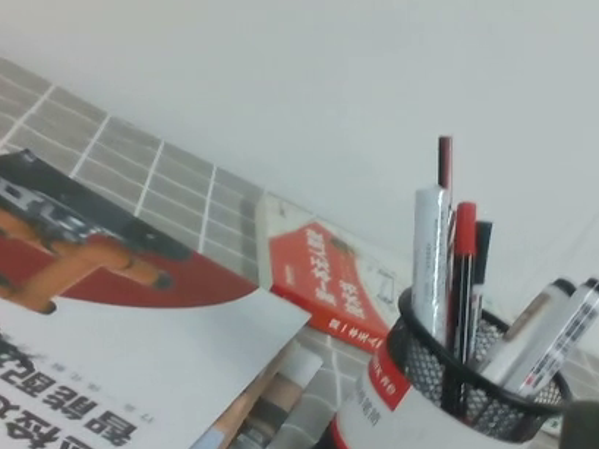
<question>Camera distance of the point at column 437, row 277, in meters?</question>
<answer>Estimated at 0.395 m.</answer>
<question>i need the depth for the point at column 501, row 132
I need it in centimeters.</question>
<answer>The camera is 77.2 cm from the point at column 501, row 132.</answer>
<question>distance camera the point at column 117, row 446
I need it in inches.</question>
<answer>I'd estimate 13.4 in.</answer>
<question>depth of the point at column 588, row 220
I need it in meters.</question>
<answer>It's about 0.803 m away.</answer>
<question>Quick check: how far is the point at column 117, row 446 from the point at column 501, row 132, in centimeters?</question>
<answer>My estimate is 52.2 cm.</answer>
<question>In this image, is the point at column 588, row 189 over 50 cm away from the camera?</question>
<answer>Yes</answer>
